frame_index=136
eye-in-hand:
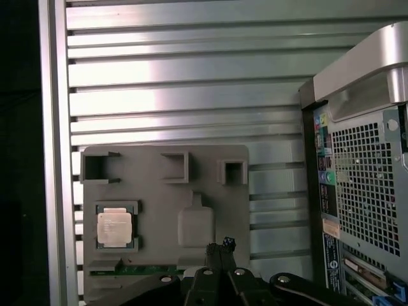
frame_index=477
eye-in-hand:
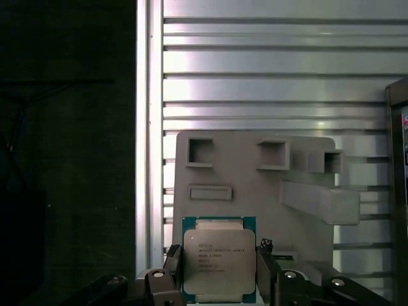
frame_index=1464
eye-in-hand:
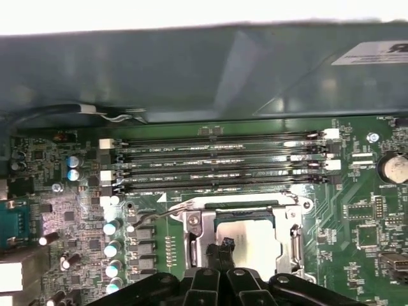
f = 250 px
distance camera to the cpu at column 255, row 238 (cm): 17
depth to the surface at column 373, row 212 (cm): 19
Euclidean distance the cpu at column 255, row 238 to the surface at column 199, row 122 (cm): 9
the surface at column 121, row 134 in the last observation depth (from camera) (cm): 18
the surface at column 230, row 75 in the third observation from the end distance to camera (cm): 35
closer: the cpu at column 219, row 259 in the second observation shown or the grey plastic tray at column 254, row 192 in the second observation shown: cpu
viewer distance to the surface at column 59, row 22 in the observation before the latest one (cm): 120
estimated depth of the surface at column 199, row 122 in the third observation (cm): 18
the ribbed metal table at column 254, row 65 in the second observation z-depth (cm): 35
